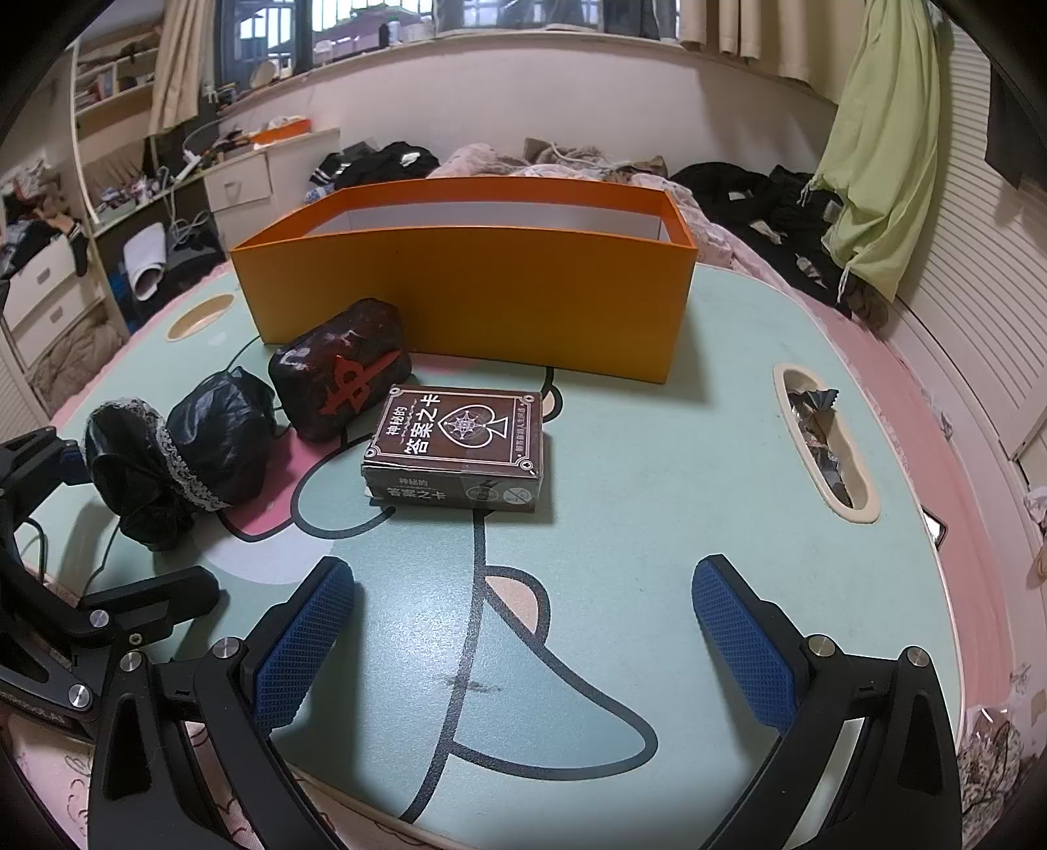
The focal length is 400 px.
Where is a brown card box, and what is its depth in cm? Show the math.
Location: (452, 446)
Opposite edges: (370, 443), (542, 452)
Span in pixels = √((542 − 370)² + (452 − 443)²) = 172 px
Actual span ≈ 6.0 cm
Distance = focal length × actual span ÷ span in pixels = 400 × 6.0 ÷ 172 = 14.0 cm
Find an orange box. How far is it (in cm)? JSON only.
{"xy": [525, 270], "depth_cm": 15.9}
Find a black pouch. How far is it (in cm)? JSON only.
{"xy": [339, 367], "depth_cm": 15.5}
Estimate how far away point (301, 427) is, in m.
0.16
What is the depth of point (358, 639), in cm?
11.2
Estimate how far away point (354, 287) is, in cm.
18.3
